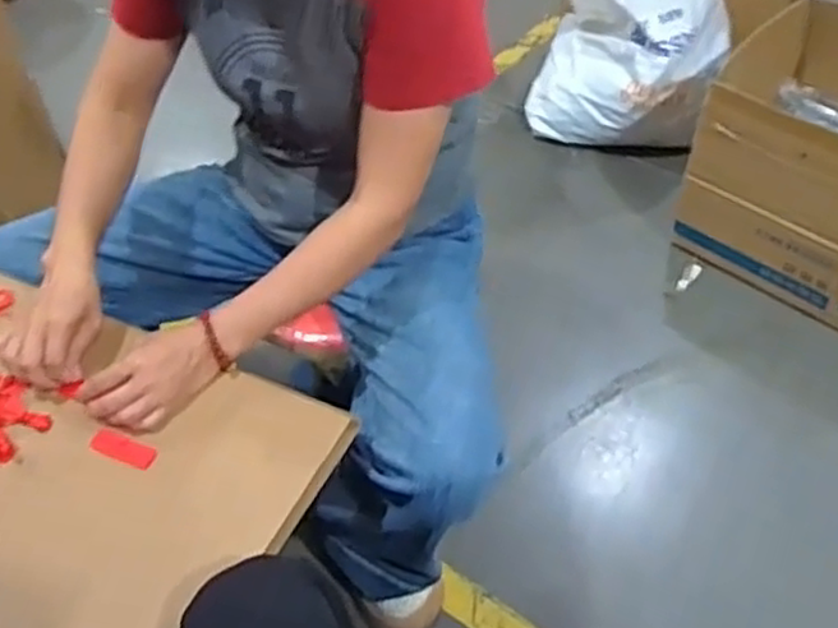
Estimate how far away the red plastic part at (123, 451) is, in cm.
77.2
